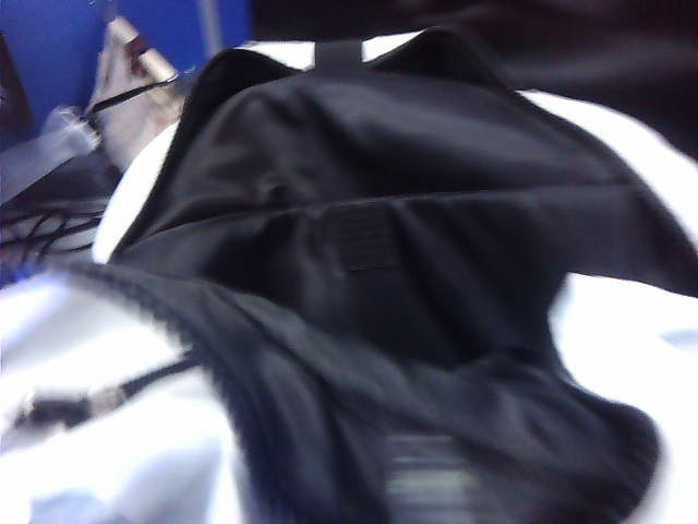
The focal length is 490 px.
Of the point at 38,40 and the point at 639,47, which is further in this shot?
the point at 38,40

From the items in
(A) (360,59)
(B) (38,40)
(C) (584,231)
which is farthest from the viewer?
(B) (38,40)

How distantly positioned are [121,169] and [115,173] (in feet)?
0.033

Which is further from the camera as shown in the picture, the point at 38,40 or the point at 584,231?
the point at 38,40

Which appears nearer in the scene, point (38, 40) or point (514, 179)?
point (514, 179)

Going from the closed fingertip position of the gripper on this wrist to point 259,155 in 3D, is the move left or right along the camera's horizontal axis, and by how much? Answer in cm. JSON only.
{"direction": "left", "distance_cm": 4.5}

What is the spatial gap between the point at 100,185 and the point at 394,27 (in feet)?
1.216

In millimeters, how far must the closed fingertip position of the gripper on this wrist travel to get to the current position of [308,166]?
202

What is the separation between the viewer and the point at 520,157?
24.0cm

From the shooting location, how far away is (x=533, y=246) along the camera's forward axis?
0.225m

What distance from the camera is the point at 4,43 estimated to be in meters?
0.499

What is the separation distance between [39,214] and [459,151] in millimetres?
479

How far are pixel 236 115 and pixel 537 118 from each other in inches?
6.43

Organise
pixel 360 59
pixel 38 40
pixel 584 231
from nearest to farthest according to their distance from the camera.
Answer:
pixel 584 231 < pixel 360 59 < pixel 38 40

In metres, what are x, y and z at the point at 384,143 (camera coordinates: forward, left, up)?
(0.263, -0.015, 0.062)

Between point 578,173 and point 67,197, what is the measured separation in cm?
51.6

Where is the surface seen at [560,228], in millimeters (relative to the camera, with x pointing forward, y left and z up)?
(224, -92, 14)

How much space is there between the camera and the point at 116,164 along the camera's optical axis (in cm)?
55.4

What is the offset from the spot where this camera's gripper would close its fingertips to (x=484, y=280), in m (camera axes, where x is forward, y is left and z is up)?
(0.133, -0.069, 0.028)

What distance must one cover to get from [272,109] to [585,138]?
16.5 cm

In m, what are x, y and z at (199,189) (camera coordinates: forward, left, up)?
(0.267, 0.084, 0.038)

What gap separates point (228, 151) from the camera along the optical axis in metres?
0.275

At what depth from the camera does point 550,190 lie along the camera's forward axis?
0.753 feet

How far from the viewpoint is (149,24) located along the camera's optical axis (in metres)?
0.611

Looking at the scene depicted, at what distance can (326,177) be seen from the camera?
0.902 ft

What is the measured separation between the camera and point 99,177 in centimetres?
55.0
